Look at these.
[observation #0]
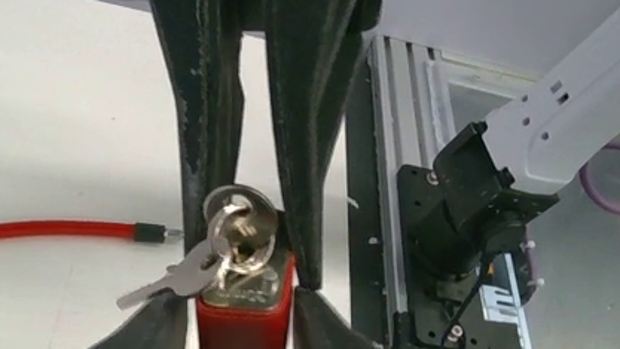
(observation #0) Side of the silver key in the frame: left.
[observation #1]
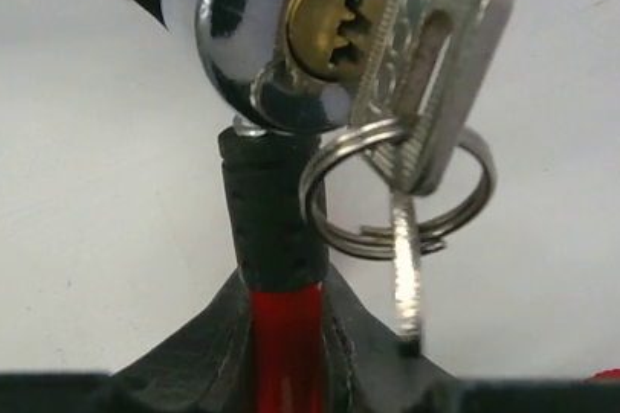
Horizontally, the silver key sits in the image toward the right.
